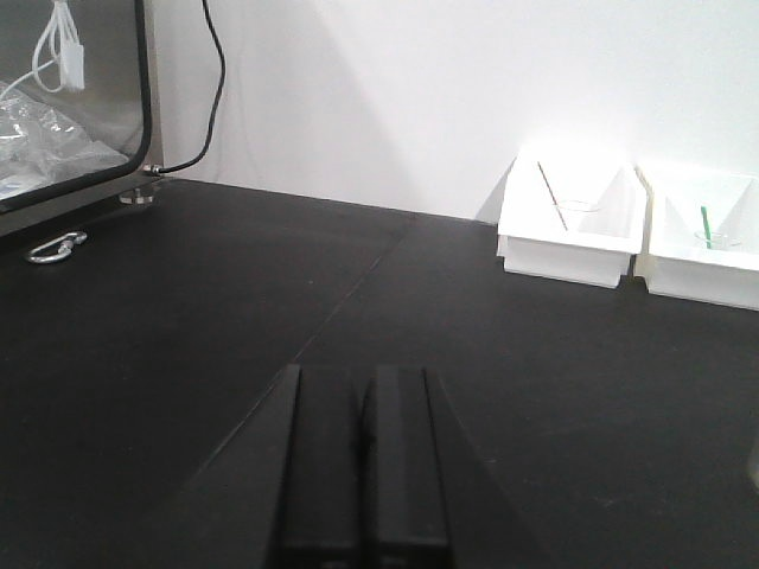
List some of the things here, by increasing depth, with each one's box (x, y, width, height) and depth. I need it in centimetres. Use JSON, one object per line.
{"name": "metal carabiner", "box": [25, 231, 63, 33], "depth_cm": 69.0}
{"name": "clear plastic bag", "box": [0, 90, 128, 112], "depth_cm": 73.2}
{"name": "white plastic bin", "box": [634, 164, 125, 145], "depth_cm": 81.0}
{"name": "white plastic bin", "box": [498, 147, 150, 141], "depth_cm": 82.6}

